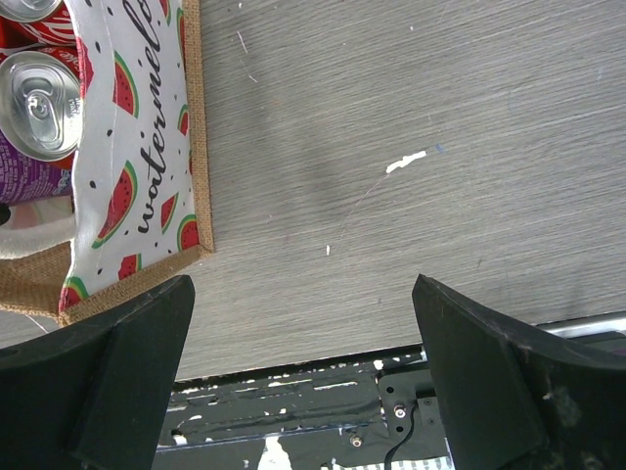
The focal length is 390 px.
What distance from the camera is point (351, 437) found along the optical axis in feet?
1.142

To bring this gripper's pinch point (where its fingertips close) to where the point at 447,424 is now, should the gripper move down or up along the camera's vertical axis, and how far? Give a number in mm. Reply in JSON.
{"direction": "down", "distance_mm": 39}

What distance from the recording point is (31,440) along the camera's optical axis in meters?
0.066

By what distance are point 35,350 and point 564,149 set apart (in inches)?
12.55

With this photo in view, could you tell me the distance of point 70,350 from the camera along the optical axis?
0.076 meters

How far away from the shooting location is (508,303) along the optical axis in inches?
11.94

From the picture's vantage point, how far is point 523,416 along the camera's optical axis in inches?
2.93

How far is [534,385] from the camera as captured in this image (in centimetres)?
7.1

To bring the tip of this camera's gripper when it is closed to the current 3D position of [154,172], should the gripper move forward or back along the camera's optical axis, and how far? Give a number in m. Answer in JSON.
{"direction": "forward", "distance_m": 0.081}

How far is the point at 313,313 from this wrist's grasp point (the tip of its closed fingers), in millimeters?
185

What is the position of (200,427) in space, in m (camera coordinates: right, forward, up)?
(-0.106, 0.374, -0.184)

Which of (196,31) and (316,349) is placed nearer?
(196,31)

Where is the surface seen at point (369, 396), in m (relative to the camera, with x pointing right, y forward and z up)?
(0.055, 0.339, -0.139)

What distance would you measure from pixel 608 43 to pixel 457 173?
4.87 inches

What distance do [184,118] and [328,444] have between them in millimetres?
308

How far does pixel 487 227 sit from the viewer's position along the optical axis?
0.956 ft

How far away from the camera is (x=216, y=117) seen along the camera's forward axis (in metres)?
0.300

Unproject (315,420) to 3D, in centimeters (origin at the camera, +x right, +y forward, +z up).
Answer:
(0.7, 35.3, -16.7)

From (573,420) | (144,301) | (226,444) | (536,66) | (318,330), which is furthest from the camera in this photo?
(226,444)

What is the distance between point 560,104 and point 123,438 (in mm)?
314

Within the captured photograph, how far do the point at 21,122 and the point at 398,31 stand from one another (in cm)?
24.0

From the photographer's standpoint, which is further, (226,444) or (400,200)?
(226,444)

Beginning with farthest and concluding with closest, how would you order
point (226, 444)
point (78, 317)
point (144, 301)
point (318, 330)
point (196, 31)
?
1. point (226, 444)
2. point (318, 330)
3. point (196, 31)
4. point (78, 317)
5. point (144, 301)

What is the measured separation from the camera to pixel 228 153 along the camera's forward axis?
0.305 meters

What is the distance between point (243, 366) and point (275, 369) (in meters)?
0.030

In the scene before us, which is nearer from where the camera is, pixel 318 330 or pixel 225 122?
pixel 225 122

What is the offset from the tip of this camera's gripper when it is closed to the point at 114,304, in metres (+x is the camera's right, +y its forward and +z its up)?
(-0.105, 0.063, -0.018)
